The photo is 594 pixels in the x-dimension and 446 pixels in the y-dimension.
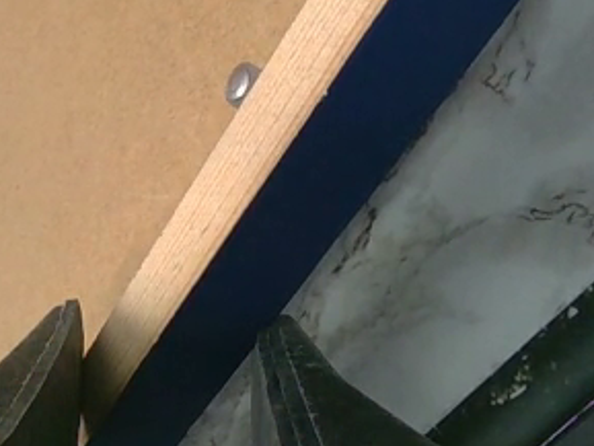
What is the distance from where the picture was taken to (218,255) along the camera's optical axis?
11.9 cm

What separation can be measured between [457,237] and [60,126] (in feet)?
0.51

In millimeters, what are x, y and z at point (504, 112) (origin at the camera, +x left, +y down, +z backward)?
(-71, -38, -286)

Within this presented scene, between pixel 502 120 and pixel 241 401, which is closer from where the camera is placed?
pixel 502 120

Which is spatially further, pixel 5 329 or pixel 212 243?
pixel 5 329

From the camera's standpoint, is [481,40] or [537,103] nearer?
[481,40]

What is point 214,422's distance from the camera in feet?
1.14

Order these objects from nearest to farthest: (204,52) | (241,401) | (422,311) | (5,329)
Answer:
1. (204,52)
2. (5,329)
3. (422,311)
4. (241,401)

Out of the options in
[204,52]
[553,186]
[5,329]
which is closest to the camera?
[204,52]

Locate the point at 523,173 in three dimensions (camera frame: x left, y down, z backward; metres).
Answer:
(-0.077, -0.017, -0.284)

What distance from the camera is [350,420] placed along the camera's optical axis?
93 mm

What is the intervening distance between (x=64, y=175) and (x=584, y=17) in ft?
0.59

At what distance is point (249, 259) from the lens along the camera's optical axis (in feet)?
0.40

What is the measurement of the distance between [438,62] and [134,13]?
0.294ft

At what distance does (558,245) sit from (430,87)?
181 mm

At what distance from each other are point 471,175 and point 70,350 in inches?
7.78

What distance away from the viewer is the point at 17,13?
0.775ft

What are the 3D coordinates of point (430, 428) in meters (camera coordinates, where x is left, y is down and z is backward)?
(-0.049, 0.076, -0.304)

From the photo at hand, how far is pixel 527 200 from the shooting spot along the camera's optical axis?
28.4 centimetres

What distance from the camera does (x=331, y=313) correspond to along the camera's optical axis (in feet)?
1.05

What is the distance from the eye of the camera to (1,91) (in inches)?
9.22

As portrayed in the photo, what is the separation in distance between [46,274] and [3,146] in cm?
5.6

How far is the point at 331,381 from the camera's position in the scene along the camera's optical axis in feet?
0.35
